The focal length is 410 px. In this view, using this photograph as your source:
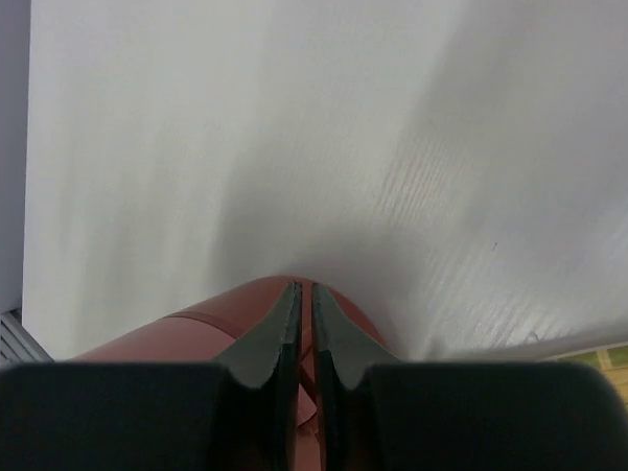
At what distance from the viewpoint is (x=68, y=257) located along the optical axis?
43.4 centimetres

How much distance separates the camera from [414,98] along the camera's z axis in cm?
21.6

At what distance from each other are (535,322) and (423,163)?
9.9 cm

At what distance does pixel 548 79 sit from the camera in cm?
18.3

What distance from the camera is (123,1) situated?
0.317m

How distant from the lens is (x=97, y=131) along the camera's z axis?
36.5 cm

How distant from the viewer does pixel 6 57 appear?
0.423 m

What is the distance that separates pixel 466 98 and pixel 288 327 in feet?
0.512

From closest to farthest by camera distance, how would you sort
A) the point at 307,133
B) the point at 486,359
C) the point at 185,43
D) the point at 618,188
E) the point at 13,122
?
1. the point at 618,188
2. the point at 486,359
3. the point at 307,133
4. the point at 185,43
5. the point at 13,122

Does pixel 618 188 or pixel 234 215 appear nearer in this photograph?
pixel 618 188

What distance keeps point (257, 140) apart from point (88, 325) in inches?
12.31

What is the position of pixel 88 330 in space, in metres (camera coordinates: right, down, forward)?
(-0.248, 0.104, 0.443)

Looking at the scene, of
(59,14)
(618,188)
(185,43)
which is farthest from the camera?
(59,14)

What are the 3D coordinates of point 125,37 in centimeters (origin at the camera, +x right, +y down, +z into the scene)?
(-15.0, -15.9, 32.3)

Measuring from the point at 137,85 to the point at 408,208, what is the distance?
242 millimetres

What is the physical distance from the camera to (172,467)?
36 mm

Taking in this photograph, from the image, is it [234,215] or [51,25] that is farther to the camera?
[51,25]

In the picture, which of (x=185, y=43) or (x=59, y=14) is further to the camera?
(x=59, y=14)

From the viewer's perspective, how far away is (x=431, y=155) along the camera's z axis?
0.712 ft

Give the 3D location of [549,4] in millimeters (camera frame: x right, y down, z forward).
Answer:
(103, -101, 178)

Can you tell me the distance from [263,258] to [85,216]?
224mm

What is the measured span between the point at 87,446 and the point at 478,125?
0.210 meters

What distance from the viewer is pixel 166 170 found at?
0.327 metres
